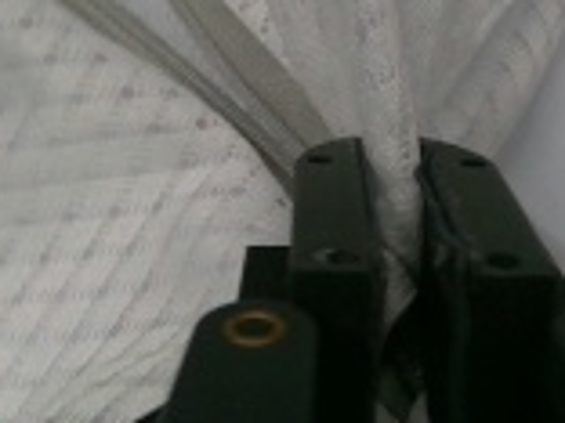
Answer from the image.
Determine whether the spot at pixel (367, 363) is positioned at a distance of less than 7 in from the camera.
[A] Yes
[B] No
[A] Yes
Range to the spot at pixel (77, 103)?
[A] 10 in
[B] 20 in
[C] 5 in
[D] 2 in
[C] 5 in
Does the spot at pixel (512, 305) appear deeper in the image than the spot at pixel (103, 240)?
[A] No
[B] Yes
[A] No
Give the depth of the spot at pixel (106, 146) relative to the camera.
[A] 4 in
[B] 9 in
[A] 4 in
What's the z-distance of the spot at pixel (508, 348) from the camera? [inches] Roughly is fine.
3 in
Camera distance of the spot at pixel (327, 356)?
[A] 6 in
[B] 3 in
[B] 3 in
